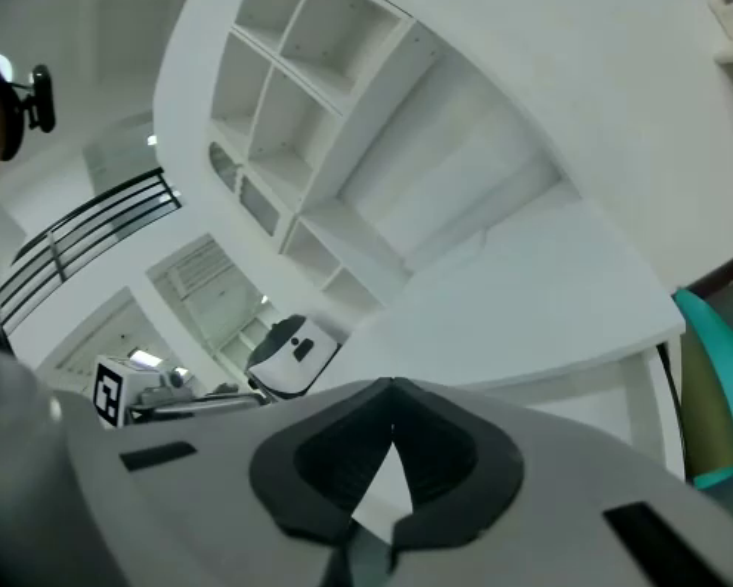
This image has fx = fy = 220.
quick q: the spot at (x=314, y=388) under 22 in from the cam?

no

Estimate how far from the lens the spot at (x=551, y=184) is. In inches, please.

18.8 in.

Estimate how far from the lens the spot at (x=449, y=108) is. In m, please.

0.508 m, roughly.

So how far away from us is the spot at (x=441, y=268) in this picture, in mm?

Estimated at 736 mm.

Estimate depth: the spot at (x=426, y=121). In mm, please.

570 mm or so.

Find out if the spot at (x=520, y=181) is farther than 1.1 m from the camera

no

